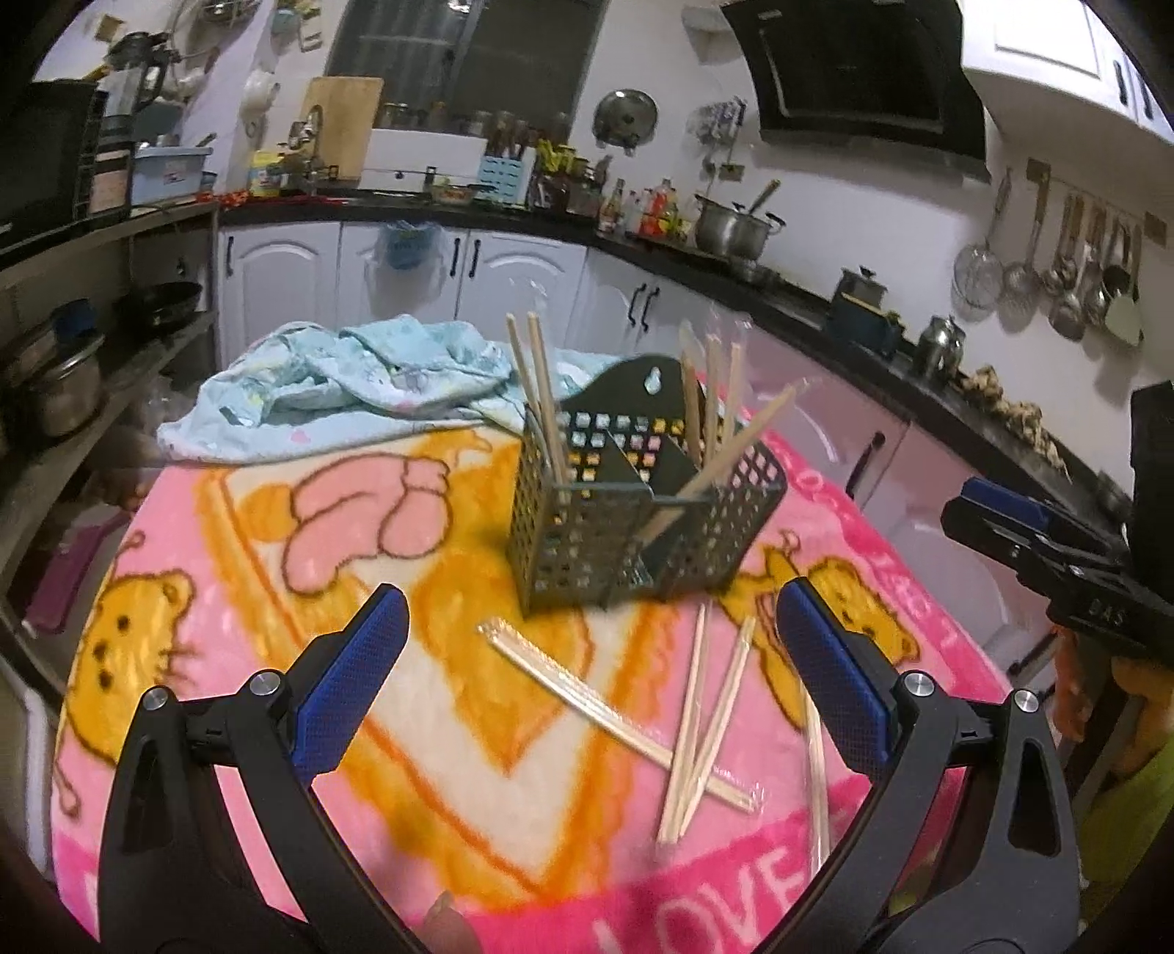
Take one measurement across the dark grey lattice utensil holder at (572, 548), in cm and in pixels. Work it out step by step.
Real span ≈ 17.0 cm
Edge pixels: (628, 360), (655, 597)
Span in the image = √((655 − 628)² + (597 − 360)²) = 239 px
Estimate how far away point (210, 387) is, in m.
0.36
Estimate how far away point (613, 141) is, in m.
1.64
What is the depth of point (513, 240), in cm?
130.1
